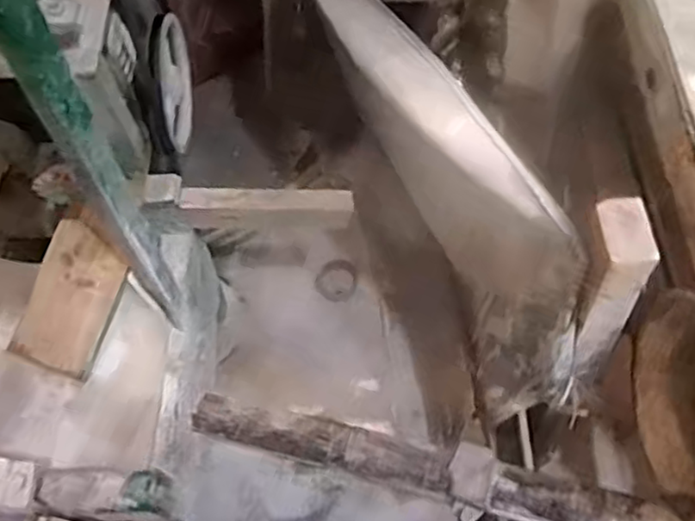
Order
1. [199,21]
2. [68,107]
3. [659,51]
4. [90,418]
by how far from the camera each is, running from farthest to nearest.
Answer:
[199,21] → [90,418] → [659,51] → [68,107]

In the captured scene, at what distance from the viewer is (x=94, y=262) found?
0.975 meters

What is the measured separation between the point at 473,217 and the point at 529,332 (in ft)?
0.657

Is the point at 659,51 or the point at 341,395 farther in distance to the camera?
the point at 341,395

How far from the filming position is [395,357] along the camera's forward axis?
1.404 m

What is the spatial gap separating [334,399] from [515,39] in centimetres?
79.0

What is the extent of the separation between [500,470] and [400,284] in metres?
0.533

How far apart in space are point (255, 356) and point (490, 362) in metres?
0.524

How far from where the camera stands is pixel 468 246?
1102mm

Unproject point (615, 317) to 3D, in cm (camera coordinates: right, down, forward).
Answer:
(31.3, 6.5, 80.0)

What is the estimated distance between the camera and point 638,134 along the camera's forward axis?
100.7cm

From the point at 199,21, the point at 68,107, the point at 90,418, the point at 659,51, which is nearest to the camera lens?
the point at 68,107

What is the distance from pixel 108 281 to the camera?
0.978 m

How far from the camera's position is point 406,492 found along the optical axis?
127.2cm

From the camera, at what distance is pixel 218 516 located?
4.211 feet

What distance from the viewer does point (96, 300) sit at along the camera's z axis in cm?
97.5

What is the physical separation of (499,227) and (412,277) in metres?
0.464

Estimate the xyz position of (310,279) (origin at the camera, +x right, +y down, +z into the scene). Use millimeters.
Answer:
(-83, 40, 1498)

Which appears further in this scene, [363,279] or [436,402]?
[363,279]

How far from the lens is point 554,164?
41.71 inches

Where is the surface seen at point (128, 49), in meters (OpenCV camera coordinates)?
(-0.306, -0.295, 0.920)

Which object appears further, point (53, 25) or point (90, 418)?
point (90, 418)

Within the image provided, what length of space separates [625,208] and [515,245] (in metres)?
0.232
